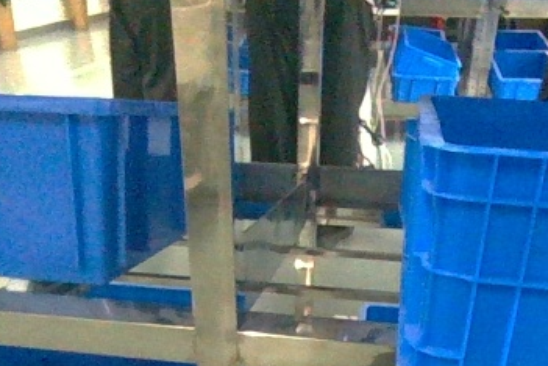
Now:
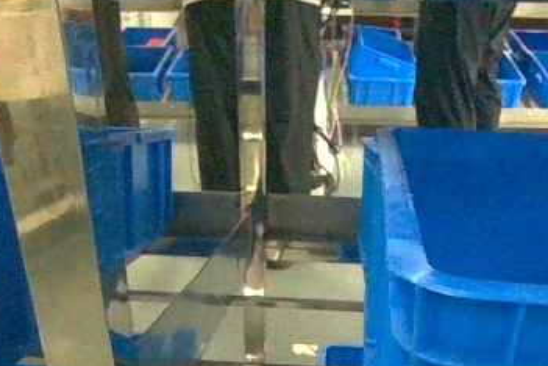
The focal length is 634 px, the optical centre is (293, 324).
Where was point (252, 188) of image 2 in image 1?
[305, 164]
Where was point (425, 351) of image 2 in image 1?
[442, 191]
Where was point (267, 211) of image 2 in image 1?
[319, 181]
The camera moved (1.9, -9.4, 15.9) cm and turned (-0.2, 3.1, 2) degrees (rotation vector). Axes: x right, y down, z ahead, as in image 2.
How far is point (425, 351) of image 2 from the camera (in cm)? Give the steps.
Match in image 1: (442, 191)
Lens distortion: small
Without the rotation = (442, 191) rotated by (0.2, -3.1, -2) degrees = (402, 186)
Shift in y = 186 - 351 = -165 px
Pixels from centre = 186 - 324 = -138 px
Depth = (focal length * move down - pixels from centre * move ahead) / shift = (634 * (-9.4) - (-138) * 15.9) / (-165) = (-5959.6 - (-2194.2)) / (-165) = -3765.4 / (-165) = 22.8 cm
